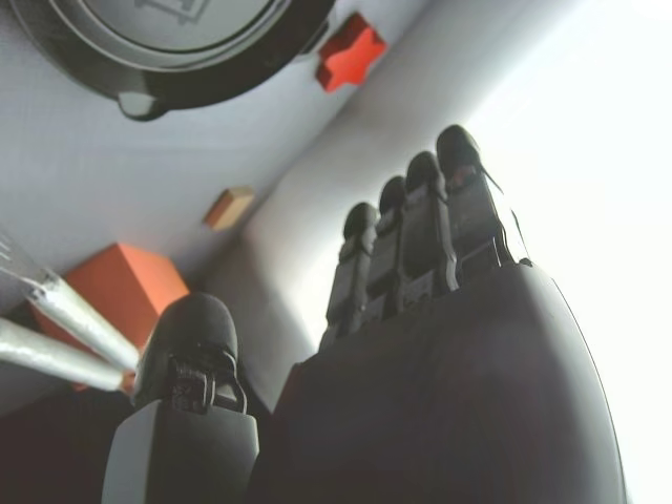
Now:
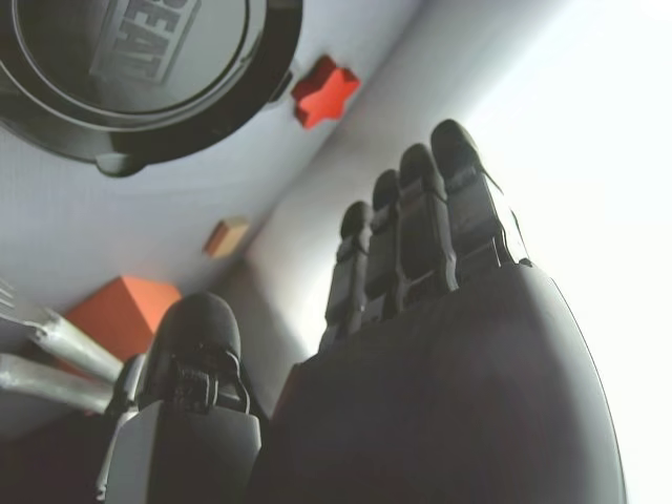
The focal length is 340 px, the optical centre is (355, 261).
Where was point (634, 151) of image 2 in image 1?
[650, 131]
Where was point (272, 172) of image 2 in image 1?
[284, 139]
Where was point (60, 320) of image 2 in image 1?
[59, 281]
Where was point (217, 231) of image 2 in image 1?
[220, 201]
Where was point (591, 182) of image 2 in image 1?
[607, 160]
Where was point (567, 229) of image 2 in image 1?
[580, 207]
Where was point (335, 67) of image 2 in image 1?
[366, 25]
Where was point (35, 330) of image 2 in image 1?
[33, 288]
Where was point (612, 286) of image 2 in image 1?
[619, 263]
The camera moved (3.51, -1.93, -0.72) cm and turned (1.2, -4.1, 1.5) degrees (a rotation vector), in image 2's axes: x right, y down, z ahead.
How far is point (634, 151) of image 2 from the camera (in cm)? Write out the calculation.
Same point in image 1: (650, 131)
Lens distortion: small
Corrected for the turn = (650, 131) rotated by (-1.2, 4.1, -1.5) degrees = (689, 122)
Disparity in x = 689 - 634 = 55 px
Pixels from centre = 689 - 355 = 334 px
Depth = (focal length * move right - pixels from centre * move ahead) / disparity = (340 * 3.51 - 334 * (-0.72)) / 55 = (1193.4 - (-240.48)) / 55 = 1433.88 / 55 = 26.1 cm
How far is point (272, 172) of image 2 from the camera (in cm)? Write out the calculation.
Same point in image 1: (284, 139)
Lens distortion: small
Corrected for the turn = (284, 139) rotated by (-1.2, 4.1, -1.5) degrees = (306, 150)
Disparity in x = 306 - 272 = 34 px
Pixels from centre = 306 - 355 = -49 px
Depth = (focal length * move right - pixels from centre * move ahead) / disparity = (340 * 3.51 - (-49) * (-0.72)) / 34 = (1193.4 - 35.28) / 34 = 1158.12 / 34 = 34.1 cm
